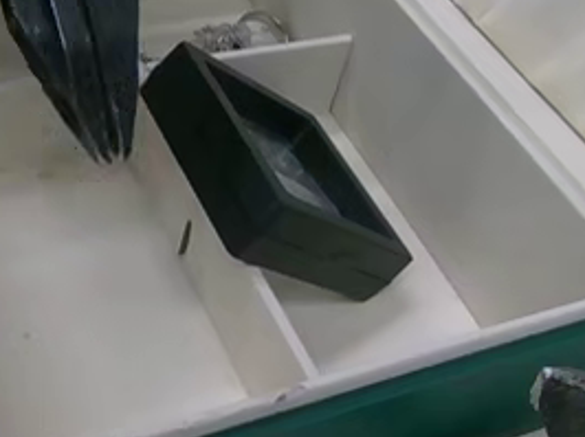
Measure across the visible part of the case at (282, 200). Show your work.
Physical size ≈ 8.9 cm
Endpoints: (176, 49), (352, 299)
Size in pixels = sqrt((352 - 176)^2 + (299 - 49)^2) = 306 px
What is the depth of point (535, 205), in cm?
23.7
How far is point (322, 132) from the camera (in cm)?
27.7
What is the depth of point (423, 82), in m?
0.267
